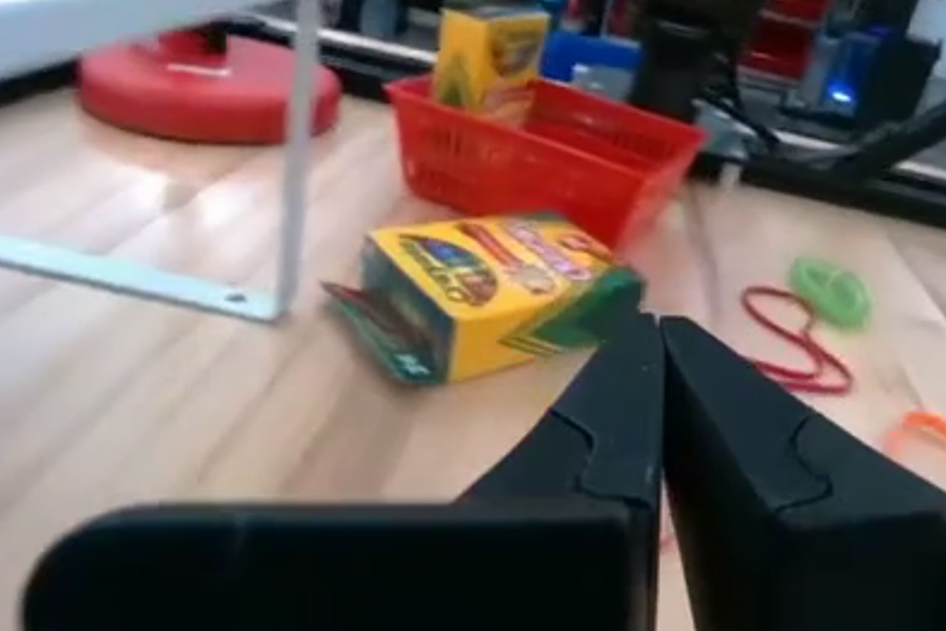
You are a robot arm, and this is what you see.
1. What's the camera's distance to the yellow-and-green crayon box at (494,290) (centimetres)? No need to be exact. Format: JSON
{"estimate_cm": 30}
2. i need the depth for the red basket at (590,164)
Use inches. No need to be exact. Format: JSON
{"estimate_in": 15}
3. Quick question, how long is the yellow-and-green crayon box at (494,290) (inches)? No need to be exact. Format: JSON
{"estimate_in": 5}
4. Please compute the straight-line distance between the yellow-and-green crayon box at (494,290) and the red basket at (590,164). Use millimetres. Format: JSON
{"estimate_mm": 99}
